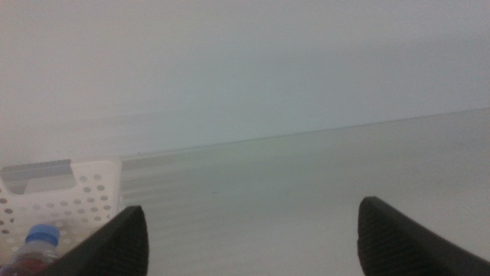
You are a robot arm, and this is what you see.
Right or left: which way to slide the gripper toward the bin near (73, 192)? left
In your own frame, how far and which ways do you need to move to touch the blue-capped bottle near (34, 245) (millimeters)? left by 233, down by 174, forward by 214
Robot self-check: advance 610 mm in gripper direction; still short of the bin near (73, 192)? no
